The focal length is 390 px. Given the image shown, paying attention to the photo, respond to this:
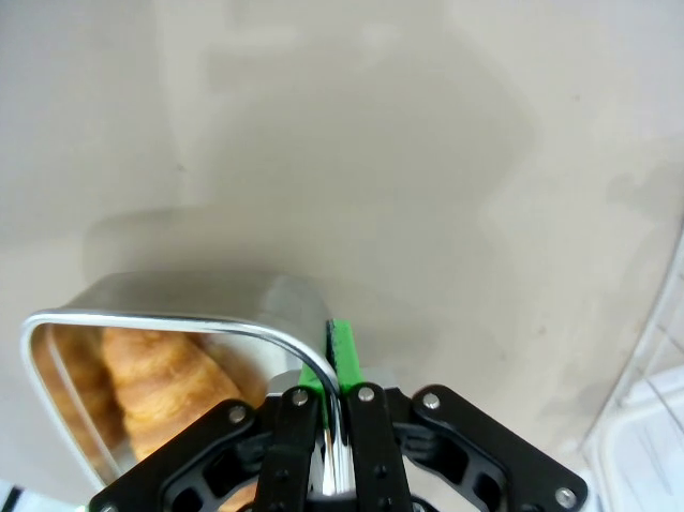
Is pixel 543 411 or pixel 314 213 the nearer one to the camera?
pixel 314 213

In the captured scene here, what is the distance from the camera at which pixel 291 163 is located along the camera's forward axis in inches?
5.75

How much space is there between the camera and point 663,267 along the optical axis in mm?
172

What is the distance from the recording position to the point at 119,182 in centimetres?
14.5

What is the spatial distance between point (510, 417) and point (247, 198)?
0.195m

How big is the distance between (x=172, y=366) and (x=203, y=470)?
0.079m

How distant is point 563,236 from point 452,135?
0.073 meters

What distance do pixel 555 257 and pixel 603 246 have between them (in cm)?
3.0

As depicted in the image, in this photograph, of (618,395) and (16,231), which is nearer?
(16,231)

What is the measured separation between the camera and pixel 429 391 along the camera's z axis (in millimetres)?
104

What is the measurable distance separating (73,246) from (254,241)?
93 millimetres

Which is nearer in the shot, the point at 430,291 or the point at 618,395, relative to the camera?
the point at 430,291

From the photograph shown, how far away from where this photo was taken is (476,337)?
7.18 inches

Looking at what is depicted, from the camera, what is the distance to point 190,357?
15.6 centimetres

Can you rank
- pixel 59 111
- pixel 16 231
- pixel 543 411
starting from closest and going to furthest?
pixel 59 111, pixel 16 231, pixel 543 411

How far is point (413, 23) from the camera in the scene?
0.127 meters

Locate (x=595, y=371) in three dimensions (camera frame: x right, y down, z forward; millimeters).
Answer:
(158, 71, 199)

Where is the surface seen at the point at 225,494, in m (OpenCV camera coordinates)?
(-0.033, 0.067, 0.092)

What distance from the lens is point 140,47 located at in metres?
0.124

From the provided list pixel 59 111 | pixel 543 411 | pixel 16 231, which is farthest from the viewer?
pixel 543 411

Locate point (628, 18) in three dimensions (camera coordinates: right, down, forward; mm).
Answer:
(134, -112, 121)

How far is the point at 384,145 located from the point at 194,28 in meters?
0.087

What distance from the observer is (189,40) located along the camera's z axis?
12.5 centimetres
